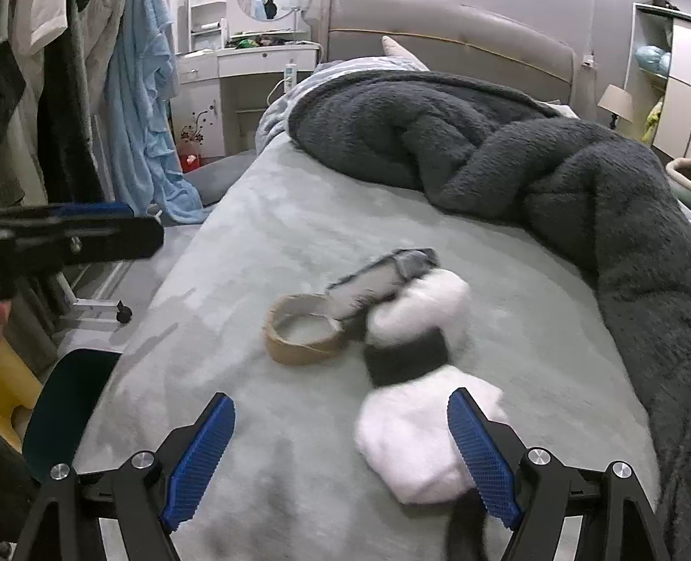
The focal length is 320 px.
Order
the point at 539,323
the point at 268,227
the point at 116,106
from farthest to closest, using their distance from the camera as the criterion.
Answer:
the point at 116,106 > the point at 268,227 > the point at 539,323

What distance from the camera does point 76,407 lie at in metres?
0.346

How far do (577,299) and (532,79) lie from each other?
1.819 m

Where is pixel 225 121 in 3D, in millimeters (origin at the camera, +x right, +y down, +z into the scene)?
(-625, -854, 1463)

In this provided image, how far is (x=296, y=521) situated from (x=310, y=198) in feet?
1.061

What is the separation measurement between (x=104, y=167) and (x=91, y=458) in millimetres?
1101

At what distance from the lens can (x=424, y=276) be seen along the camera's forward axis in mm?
177

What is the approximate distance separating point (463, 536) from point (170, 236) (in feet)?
4.132

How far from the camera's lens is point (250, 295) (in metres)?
0.234

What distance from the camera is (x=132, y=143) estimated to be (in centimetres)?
83.7

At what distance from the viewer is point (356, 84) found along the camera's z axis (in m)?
0.427

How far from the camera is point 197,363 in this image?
0.598 ft

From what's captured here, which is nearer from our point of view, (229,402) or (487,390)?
(229,402)

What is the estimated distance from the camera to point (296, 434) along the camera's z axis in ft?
0.499

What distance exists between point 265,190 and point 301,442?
32.2cm

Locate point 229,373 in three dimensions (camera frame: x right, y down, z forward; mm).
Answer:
(-70, 55, 179)

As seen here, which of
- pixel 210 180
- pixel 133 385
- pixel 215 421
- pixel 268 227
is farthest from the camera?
pixel 210 180

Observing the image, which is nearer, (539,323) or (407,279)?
(407,279)

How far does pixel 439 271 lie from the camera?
0.183 metres

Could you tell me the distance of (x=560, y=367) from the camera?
0.634 ft

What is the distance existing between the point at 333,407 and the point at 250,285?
12.2 centimetres

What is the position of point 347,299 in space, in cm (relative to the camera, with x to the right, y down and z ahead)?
(0.1, 1.1, 18.2)

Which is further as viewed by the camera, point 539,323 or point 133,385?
point 539,323
